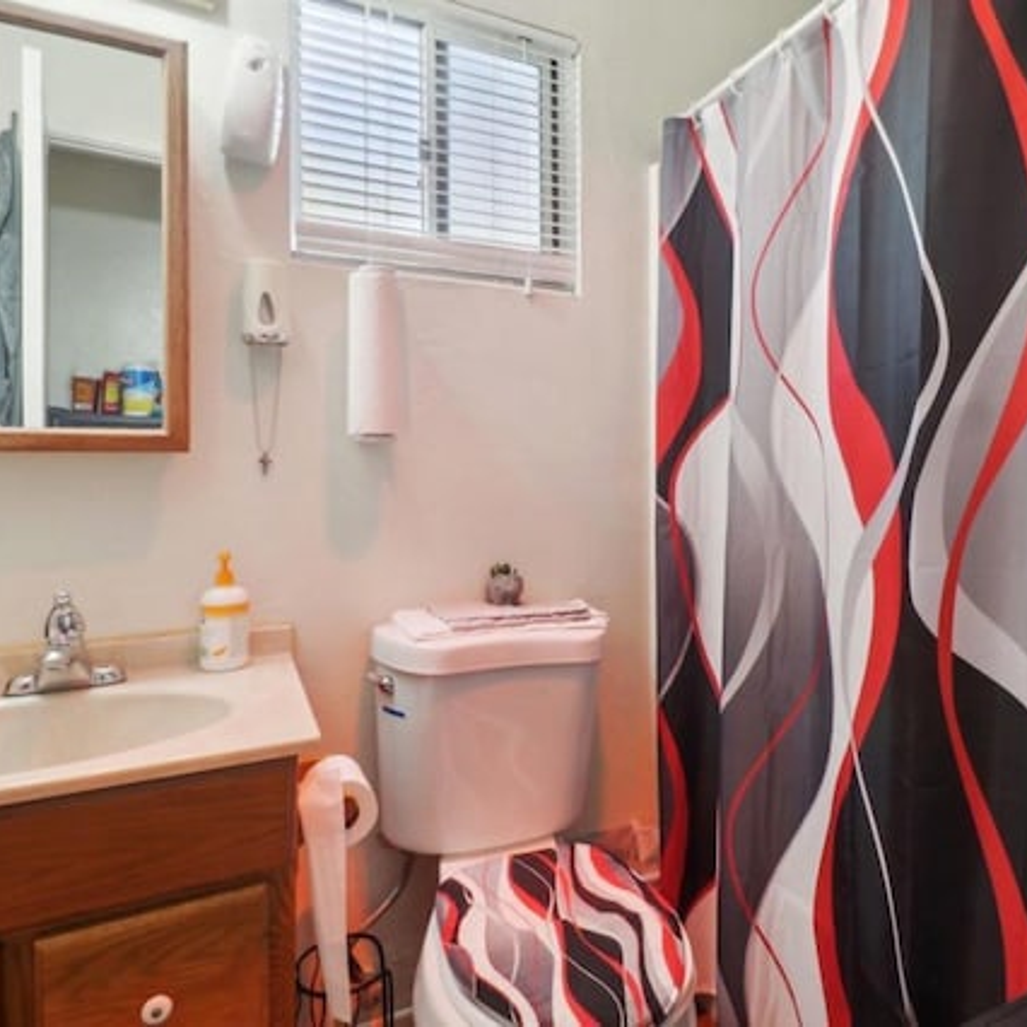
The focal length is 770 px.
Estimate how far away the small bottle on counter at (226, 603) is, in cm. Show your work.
Edge pixels: (226, 550), (223, 671)
True span ≈ 19.6 cm
Apparent span = √((226 − 223)² + (671 − 550)²) = 121 px
Depth = focal length × true span / apparent span = 770 × 19.6 / 121 = 124.7 cm
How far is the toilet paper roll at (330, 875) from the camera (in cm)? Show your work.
Edge pixels: (315, 762), (350, 1026)
True span ≈ 37.5 cm
Apparent span = √((350 − 315)² + (1026 − 762)²) = 266 px
Depth = focal length × true span / apparent span = 770 × 37.5 / 266 = 108.6 cm
